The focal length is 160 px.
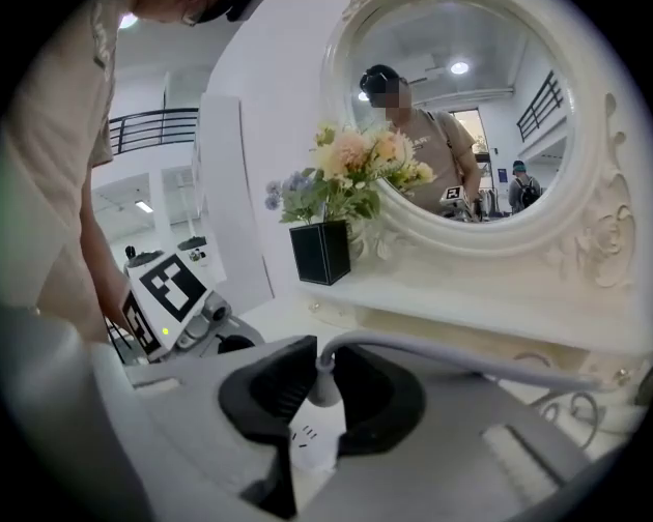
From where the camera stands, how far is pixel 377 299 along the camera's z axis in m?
0.24

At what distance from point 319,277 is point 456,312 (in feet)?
0.77

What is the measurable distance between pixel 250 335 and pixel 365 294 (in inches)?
7.37

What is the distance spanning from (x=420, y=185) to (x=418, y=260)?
186 millimetres

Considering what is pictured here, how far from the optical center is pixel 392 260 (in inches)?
12.41

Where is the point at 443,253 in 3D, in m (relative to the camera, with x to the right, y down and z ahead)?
(0.204, -0.013, 0.237)

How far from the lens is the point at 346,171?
0.666ft

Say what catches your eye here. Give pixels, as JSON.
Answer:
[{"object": "plug", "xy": [321, 390]}, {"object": "power strip", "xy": [304, 442]}]

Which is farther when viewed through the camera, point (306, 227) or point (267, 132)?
point (267, 132)

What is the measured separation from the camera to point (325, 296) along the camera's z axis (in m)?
0.30

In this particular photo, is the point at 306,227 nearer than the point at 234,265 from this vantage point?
Yes

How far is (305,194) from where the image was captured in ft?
1.19

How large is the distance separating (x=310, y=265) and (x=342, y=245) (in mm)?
80

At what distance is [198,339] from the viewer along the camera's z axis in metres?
0.12

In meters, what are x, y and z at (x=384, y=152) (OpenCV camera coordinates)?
(0.073, -0.136, 0.167)

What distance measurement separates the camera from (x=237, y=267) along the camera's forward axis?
86.4 centimetres

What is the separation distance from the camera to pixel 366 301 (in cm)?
24.0

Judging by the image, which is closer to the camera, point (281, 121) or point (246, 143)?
point (281, 121)
